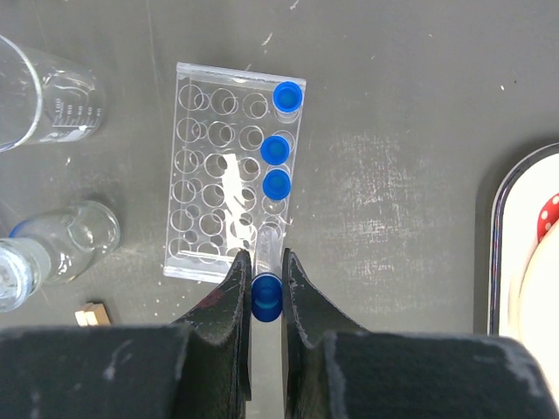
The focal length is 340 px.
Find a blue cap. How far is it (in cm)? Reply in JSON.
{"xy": [266, 305], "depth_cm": 9.3}
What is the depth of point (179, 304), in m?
0.269
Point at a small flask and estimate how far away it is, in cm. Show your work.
Location: (55, 244)
Edge pixels: (34, 217), (66, 281)
Size in pixels = sqrt((66 - 34)^2 + (281 - 217)^2) = 72 px
Real size ≈ 4.3 cm
Depth = focal length * real size / size in pixels = 340 * 4.3 / 72 = 20.3 cm
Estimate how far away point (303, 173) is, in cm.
24.2
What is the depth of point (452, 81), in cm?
22.5
